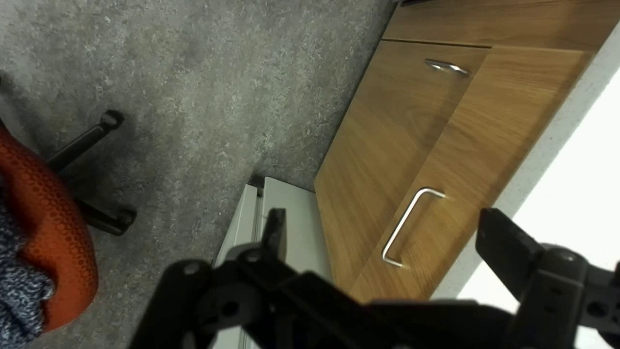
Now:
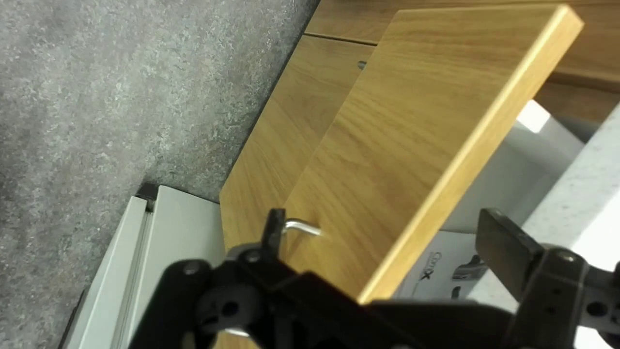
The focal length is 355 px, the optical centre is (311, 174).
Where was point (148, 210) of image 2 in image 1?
[259, 195]
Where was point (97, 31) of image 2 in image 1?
[218, 56]
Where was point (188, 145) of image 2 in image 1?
[287, 142]
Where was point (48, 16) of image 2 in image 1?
[185, 49]
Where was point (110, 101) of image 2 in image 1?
[228, 110]
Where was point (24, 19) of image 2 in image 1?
[170, 53]
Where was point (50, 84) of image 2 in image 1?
[187, 100]
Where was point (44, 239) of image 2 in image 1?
[182, 221]
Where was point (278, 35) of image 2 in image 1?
[359, 42]
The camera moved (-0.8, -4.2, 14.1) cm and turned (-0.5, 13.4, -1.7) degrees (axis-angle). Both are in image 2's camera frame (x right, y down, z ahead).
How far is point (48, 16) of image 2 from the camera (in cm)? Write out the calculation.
Same point in image 1: (185, 49)
Lens distortion: small
Without the rotation = (185, 49) rotated by (0.5, -13.4, 1.7) degrees = (85, 25)
Disparity in x = 85 − 48 = 37 px
Pixels from centre = 85 − 311 = -226 px
Depth = (focal length × move right − pixels from centre × move ahead) ÷ disparity = (355 × (-0.8) − (-226) × 14.1) ÷ 37 = (-284 − (-3186.6)) ÷ 37 = 2902.6 ÷ 37 = 78.4 cm
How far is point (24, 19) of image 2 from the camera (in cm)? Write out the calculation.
Same point in image 1: (170, 53)
Lens distortion: small
Without the rotation = (170, 53) rotated by (0.5, -13.4, 1.7) degrees = (66, 27)
Disparity in x = 66 − 24 = 42 px
Pixels from centre = 66 − 311 = -245 px
Depth = (focal length × move right − pixels from centre × move ahead) ÷ disparity = (355 × (-0.8) − (-245) × 14.1) ÷ 42 = (-284 − (-3454.5)) ÷ 42 = 3170.5 ÷ 42 = 75.5 cm
